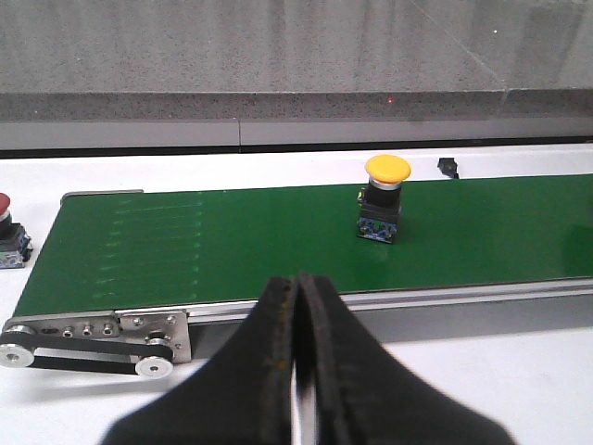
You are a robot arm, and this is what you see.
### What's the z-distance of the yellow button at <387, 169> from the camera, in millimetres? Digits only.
390

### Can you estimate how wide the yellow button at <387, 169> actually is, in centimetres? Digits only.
3.8

